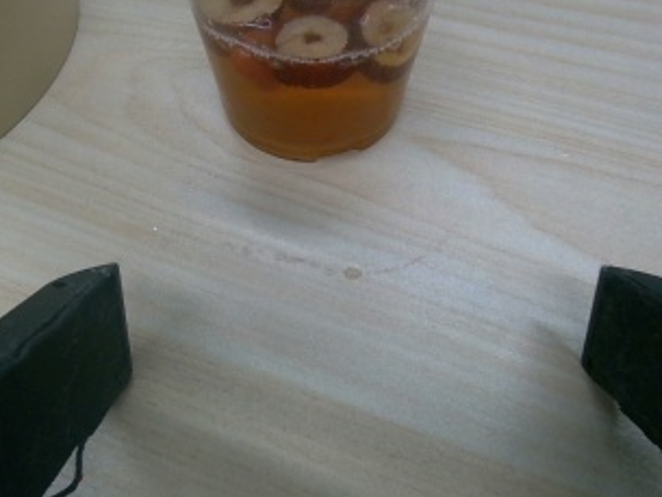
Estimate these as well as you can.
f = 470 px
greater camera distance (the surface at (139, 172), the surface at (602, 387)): the surface at (139, 172)
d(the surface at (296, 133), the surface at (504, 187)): 52 millimeters
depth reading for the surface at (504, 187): 116 millimeters
